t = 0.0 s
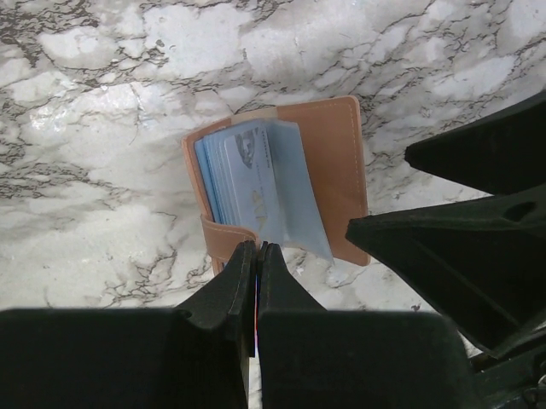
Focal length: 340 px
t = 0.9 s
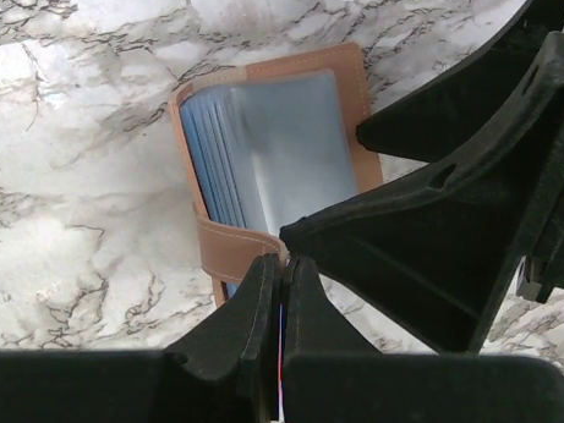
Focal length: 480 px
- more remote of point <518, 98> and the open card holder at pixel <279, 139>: The open card holder at pixel <279, 139>.
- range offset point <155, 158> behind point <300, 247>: 0.062 meters.
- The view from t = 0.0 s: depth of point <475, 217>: 0.117 meters.
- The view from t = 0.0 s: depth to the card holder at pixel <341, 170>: 0.181 meters.
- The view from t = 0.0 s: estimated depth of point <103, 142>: 0.212 meters.
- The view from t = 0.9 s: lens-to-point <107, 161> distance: 0.234 meters.
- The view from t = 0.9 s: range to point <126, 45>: 0.223 meters.
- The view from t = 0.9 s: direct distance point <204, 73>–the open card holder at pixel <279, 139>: 0.049 meters.
